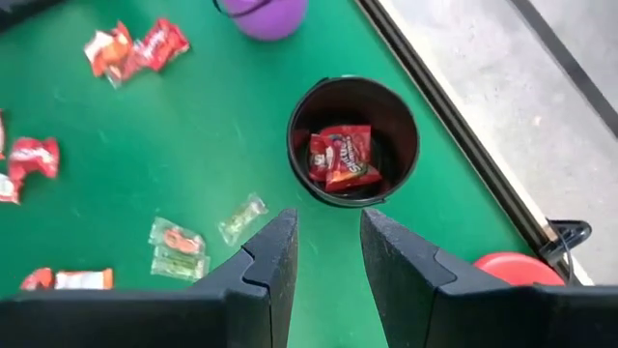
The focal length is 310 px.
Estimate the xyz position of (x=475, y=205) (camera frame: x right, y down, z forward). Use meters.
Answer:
(0.241, 0.048, 0.449)

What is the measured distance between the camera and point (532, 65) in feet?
4.614

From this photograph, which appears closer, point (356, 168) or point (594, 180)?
point (356, 168)

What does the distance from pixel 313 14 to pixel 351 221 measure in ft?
1.094

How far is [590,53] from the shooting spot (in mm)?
1423

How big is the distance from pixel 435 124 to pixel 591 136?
135.1 centimetres

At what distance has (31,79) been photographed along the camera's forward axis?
48.6cm

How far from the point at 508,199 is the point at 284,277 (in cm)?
46.5

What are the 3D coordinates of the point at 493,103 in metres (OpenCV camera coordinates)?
(0.814, -0.296, 1.363)

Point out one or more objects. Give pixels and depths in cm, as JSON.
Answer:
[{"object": "black cup", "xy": [394, 124], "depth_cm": 39.3}]

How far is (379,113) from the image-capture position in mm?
407

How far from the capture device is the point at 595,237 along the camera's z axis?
1258mm

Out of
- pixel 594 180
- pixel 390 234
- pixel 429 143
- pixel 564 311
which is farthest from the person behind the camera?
pixel 594 180

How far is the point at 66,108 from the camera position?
47.7 centimetres

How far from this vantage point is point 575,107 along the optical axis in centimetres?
136.8

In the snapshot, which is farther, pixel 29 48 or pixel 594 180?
pixel 594 180

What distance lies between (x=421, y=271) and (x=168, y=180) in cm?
45.2

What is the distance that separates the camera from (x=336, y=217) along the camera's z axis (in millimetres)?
447
